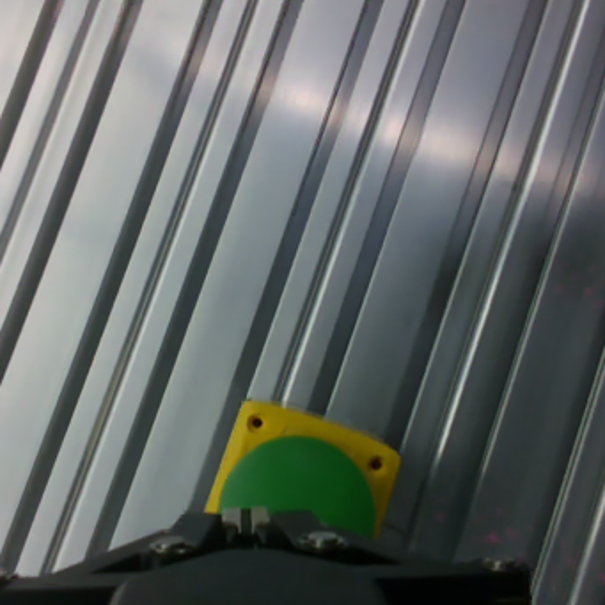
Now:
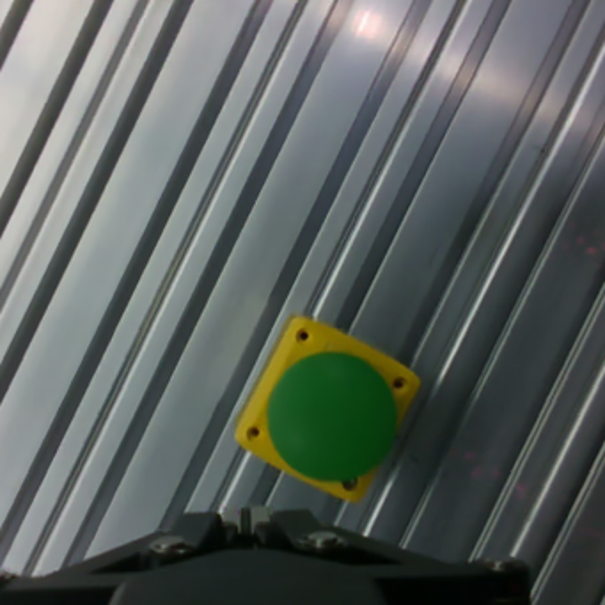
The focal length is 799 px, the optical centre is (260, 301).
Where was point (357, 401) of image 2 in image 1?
[327, 490]
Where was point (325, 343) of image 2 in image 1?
[282, 428]
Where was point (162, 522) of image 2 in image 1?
out of view
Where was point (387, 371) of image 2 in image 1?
[360, 451]
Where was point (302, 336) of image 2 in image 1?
[255, 423]
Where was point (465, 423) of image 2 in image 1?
[476, 505]
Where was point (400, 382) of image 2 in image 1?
[377, 462]
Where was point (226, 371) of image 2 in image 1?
[191, 476]
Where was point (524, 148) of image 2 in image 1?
[493, 185]
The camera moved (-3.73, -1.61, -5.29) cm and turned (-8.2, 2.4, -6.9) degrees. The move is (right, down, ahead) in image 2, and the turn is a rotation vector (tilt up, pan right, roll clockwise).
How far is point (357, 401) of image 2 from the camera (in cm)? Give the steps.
Match in image 1: (327, 490)
Lens distortion: small
Without the rotation = (327, 490) rotated by (8.2, -2.4, 6.9) degrees = (276, 377)
Disparity in x = 276 - 357 = -81 px
Pixels from centre = 276 - 260 = 16 px
Depth = (focal length * move right - pixels from centre * move ahead) / disparity = (799 * (-3.73) - 16 * (-5.29)) / (-81) = (-2980.27 - (-84.64)) / (-81) = -2895.63 / (-81) = 35.7 cm
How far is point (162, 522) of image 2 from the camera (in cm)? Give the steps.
Match in image 1: out of view, so can't triangulate
Depth ~ 45.4 cm
